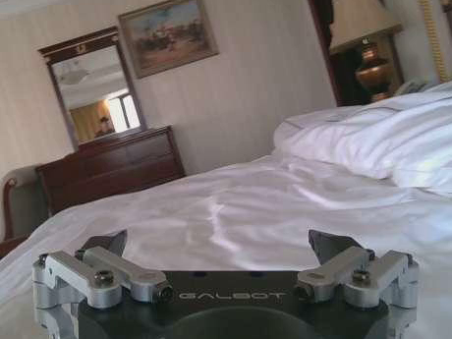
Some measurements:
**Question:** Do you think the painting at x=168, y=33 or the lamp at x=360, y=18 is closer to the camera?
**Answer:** The lamp.

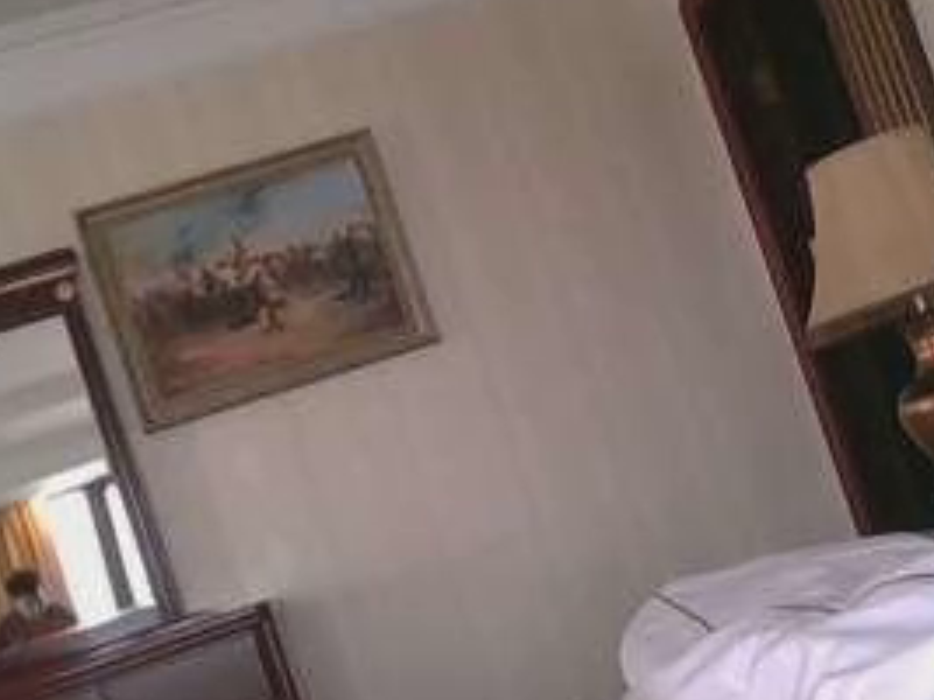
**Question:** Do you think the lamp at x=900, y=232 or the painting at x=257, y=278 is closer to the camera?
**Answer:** The lamp.

